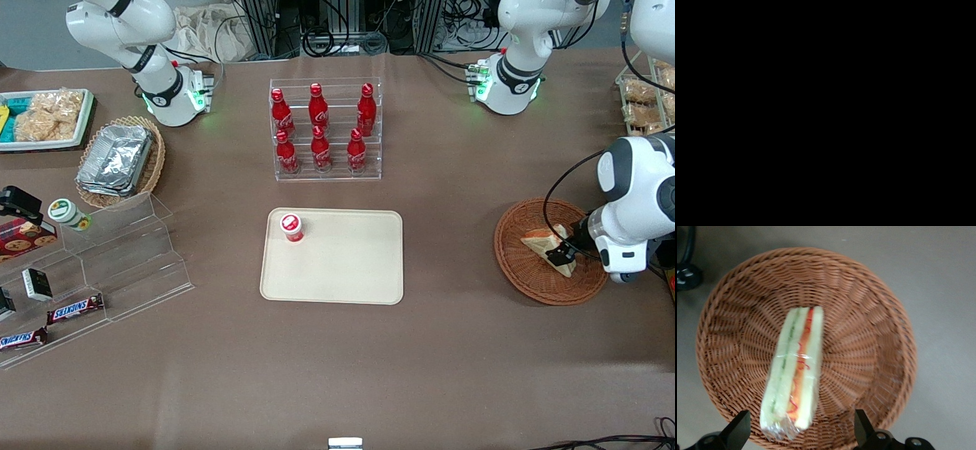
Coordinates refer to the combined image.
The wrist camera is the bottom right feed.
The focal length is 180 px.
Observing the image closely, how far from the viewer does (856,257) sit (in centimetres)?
25.1

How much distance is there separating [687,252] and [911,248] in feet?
1.031

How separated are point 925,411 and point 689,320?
41.4 centimetres

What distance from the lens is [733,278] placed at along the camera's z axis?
0.710 feet

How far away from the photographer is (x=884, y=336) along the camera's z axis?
9.66 inches

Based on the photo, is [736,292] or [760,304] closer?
[736,292]

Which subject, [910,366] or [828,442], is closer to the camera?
[910,366]

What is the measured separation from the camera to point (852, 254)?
0.250 metres

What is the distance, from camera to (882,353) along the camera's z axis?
258mm

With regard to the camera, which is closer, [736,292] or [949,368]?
[736,292]

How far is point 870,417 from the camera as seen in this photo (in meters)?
0.260

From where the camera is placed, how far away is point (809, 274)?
0.761 feet

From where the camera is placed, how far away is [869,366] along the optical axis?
270 mm

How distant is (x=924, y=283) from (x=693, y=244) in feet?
1.099

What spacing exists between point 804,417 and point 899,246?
0.244m

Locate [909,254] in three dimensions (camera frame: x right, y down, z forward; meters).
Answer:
(0.111, -0.116, 0.244)

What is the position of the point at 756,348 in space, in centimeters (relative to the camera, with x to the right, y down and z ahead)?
(-11.1, 1.2, 28.0)
